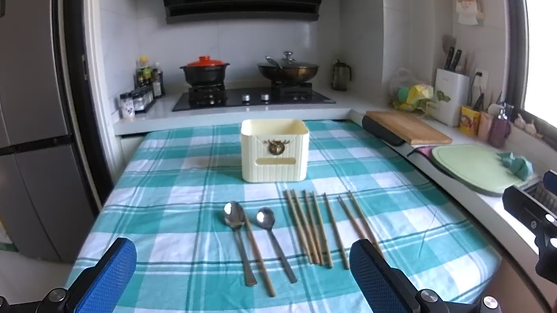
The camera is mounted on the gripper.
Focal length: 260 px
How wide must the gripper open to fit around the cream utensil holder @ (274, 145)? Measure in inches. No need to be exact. 6 inches
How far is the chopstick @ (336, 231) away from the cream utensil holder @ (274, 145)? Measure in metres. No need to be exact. 0.24 metres
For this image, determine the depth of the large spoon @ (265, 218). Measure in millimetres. 491 millimetres
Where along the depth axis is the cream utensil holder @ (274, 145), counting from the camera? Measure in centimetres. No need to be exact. 59 centimetres
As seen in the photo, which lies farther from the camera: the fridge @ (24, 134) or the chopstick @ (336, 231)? the fridge
